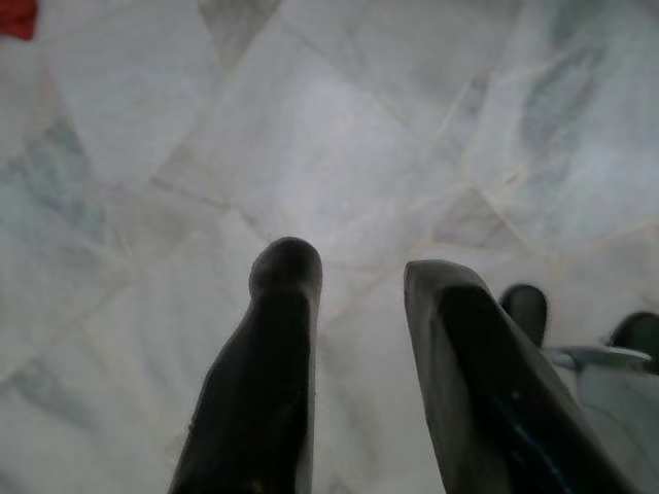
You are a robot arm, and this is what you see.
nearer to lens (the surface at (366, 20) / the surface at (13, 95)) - the surface at (366, 20)
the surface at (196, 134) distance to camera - 67.2 cm
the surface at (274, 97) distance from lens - 64.6 cm
